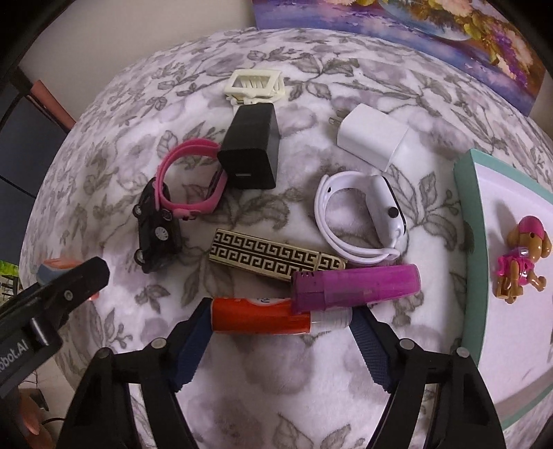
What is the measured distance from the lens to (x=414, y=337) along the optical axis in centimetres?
10.4

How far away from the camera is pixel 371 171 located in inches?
5.39

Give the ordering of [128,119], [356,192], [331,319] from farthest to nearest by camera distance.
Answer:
[128,119]
[356,192]
[331,319]

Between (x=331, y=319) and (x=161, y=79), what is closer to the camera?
(x=331, y=319)

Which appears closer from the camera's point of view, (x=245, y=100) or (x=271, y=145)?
(x=271, y=145)

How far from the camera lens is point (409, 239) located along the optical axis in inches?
4.76

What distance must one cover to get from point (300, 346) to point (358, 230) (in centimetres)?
8.0

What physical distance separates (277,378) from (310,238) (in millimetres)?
90

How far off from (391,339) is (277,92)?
0.214m

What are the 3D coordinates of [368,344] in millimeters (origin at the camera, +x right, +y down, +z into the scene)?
(41, 47, 84)

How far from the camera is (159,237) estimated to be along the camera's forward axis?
0.373ft

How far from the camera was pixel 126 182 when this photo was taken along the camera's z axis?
0.172 metres

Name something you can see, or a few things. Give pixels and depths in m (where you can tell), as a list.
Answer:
- purple lighter (356, 284): 0.098 m
- gold-and-black patterned bar (272, 257): 0.116 m
- cream hair clip (254, 84): 0.157 m
- teal-rimmed white box (470, 225)
- clear cap (332, 319)
- black toy car (157, 229): 0.115 m

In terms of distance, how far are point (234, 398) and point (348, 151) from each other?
0.626 feet

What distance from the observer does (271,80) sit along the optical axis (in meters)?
0.145

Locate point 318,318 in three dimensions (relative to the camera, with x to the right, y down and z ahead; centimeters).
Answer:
(1.9, 3.8, 10.1)

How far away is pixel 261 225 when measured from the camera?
5.42 inches

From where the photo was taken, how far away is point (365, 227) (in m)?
0.127
